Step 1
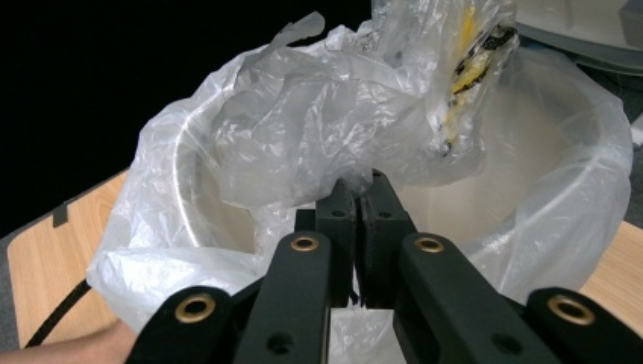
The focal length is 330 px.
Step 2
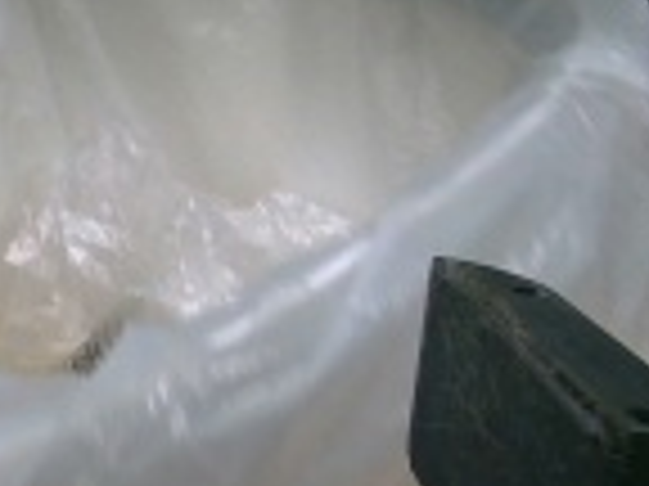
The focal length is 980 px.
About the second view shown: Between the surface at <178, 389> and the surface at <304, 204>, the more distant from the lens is the surface at <304, 204>.
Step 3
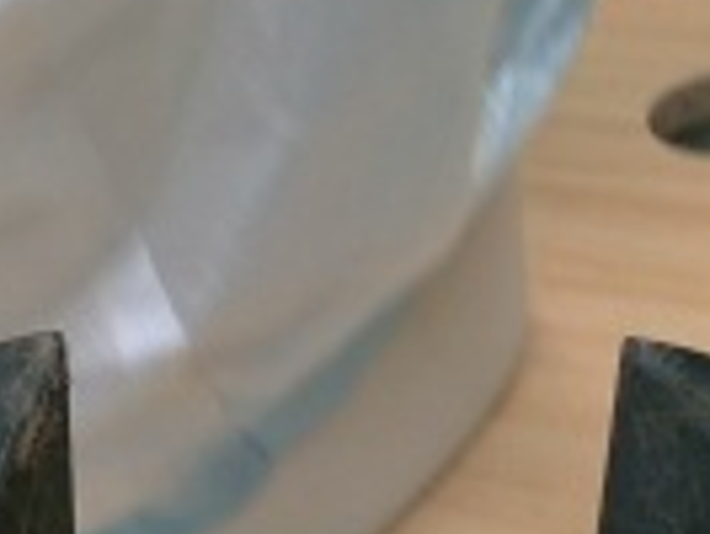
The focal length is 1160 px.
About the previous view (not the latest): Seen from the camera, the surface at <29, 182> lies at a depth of twenty-nine centimetres.
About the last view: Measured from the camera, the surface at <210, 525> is twenty-three centimetres away.
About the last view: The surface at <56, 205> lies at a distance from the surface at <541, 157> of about twenty-five centimetres.
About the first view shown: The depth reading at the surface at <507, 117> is twenty centimetres.
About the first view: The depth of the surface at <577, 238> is twelve centimetres.
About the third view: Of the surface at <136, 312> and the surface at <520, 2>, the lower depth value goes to the surface at <136, 312>.
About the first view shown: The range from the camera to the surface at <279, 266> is seven centimetres.
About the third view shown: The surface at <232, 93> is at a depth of seventeen centimetres.
